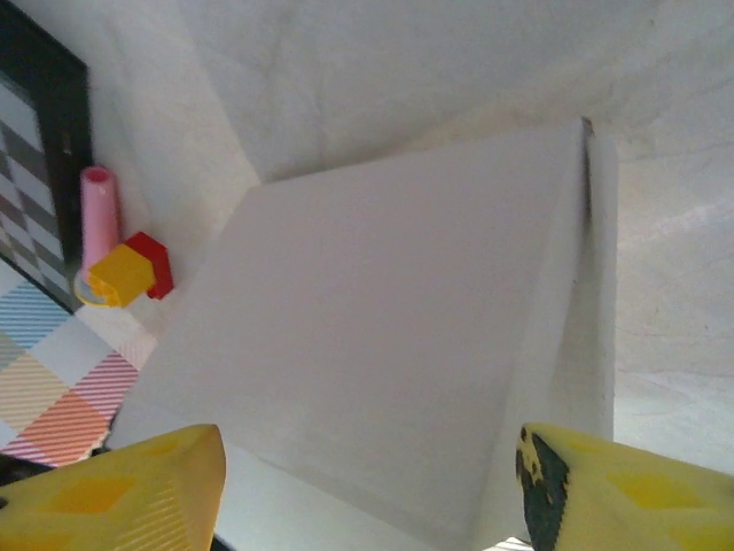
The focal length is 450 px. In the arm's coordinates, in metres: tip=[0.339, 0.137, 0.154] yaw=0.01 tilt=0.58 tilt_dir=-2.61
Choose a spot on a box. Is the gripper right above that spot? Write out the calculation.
Box: at (390, 343)
Spot straight below the gripper: (466, 280)
Offset right in the image: about -0.014 m
Offset up in the image: about -0.018 m
Image right, in the arm's axes = (cos(yaw), sin(yaw)) = (cos(0.01), sin(0.01)) = (1.000, 0.010)
Image up, in the arm's axes = (-sin(yaw), cos(yaw)) = (-0.010, 1.000)
Move = offset right * image right + offset up * image up = -0.014 * (1.000, 0.010) + (-0.018) * (-0.010, 1.000) = (-0.014, -0.018) m
New position = tip + move = (0.339, 0.137) + (-0.014, -0.018) = (0.325, 0.119) m
Length of the move = sqrt((-0.014)^2 + (-0.018)^2) = 0.023 m
Lined up (within 0.02 m)? 0.023 >= 0.02, so no
